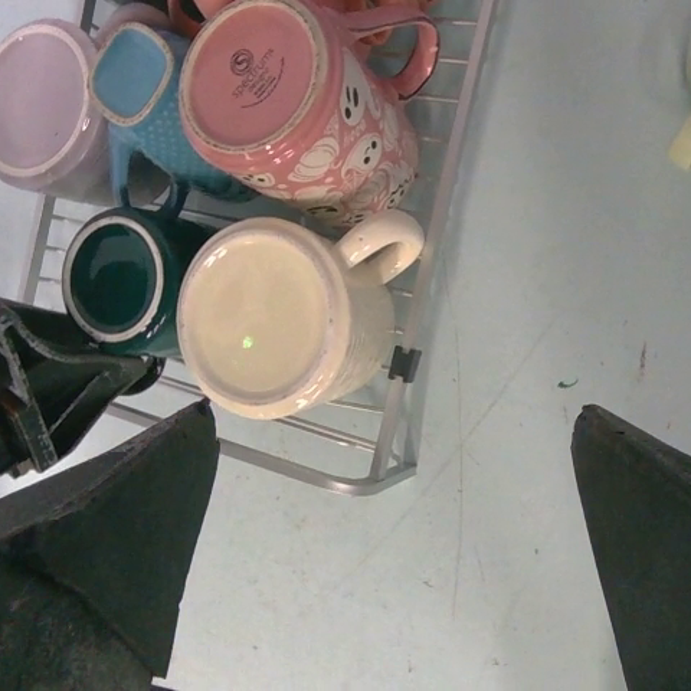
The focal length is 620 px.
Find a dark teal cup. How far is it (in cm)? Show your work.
Position in the image: (133, 248)
Opposite edges: (108, 352), (147, 212)
Span in the image = √((147 − 108)² + (352 − 212)²) = 145 px
True span ≈ 8.0 cm
Distance = focal length × true span / span in the image = 620 × 8.0 / 145 = 34.2 cm
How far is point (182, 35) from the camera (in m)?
0.356
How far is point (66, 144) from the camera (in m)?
0.354
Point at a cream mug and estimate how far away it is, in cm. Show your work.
Position in the image: (285, 305)
Opposite edges: (297, 225), (307, 408)
Span in the image = √((307 − 297)² + (408 − 225)²) = 183 px
True span ≈ 8.9 cm
Distance = focal length × true span / span in the image = 620 × 8.9 / 183 = 30.2 cm
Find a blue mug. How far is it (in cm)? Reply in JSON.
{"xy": [133, 79], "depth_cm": 31.7}
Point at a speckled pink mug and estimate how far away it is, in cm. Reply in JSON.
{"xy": [294, 121], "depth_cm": 26.7}
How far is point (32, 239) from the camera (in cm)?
44.7
